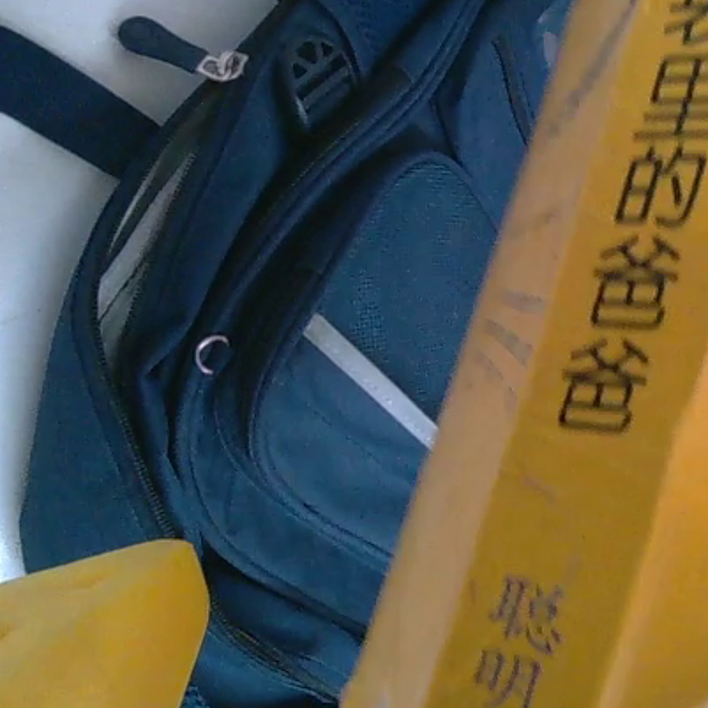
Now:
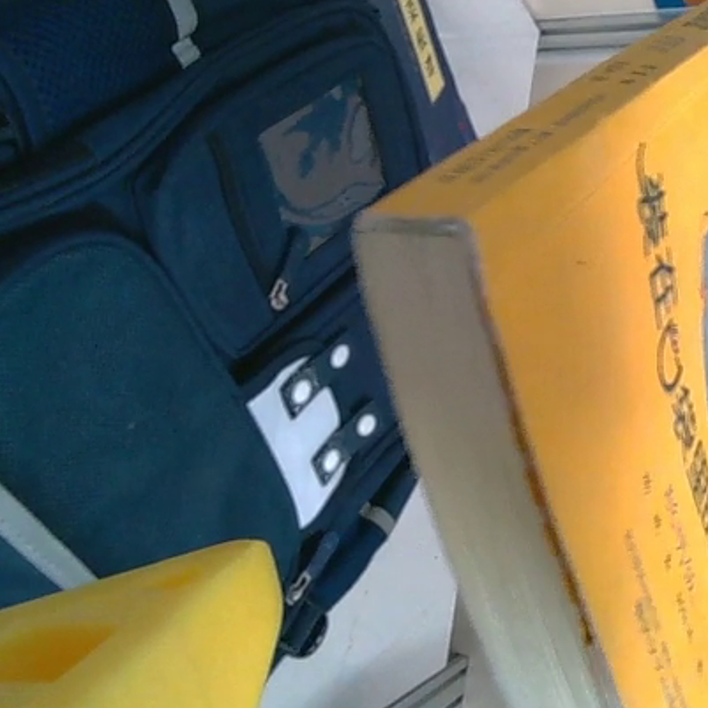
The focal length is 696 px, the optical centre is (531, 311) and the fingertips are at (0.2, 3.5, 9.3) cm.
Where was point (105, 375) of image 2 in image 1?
[439, 274]
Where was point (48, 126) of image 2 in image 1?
[371, 57]
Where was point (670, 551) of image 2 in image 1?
out of view
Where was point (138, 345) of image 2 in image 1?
[458, 244]
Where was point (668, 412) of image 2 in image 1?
out of view
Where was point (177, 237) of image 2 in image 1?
[475, 142]
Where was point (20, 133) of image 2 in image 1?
[353, 69]
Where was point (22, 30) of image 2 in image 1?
out of view
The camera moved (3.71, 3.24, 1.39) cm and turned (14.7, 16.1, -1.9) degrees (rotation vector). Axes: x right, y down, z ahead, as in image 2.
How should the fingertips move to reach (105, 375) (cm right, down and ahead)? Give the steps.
Match in image 1: (439, 274)
Lens distortion: small
Without the rotation = (439, 274) rotated by (-14.7, -16.1, 1.9) degrees = (220, 453)
Disparity in x = 220 - 105 = 115 px
Pixels from centre = 220 - 531 = -311 px
Depth = (focal length * move right - pixels from centre * move ahead) / disparity = (696 * 3.71 - (-311) * 1.39) / 115 = (2582.16 - (-432.29)) / 115 = 3014.45 / 115 = 26.2 cm
Right of the camera ~ -16.2 cm
Down from the camera ~ 2.4 cm
From the fingertips = (right, down, depth) - fingertips = (-16.2, 2.4, 26.2) - (0.2, 3.5, 9.3) = (-16.4, -1.1, 16.9) cm
Between the fingers? no
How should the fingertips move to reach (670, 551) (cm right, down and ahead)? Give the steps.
Match in image 1: out of view, so can't triangulate
Estimated depth ~ 11.1 cm
Right of the camera = (x - centre x) * depth / focal length = (670 - 531) * 11.1 / 696 = 2.2 cm
Down from the camera = (y - centre y) * depth / focal length = (551 - 311) * 11.1 / 696 = 3.8 cm
From the fingertips = (right, down, depth) - fingertips = (2.2, 3.8, 11.1) - (0.2, 3.5, 9.3) = (2.0, 0.3, 1.8) cm
Between the fingers? maybe
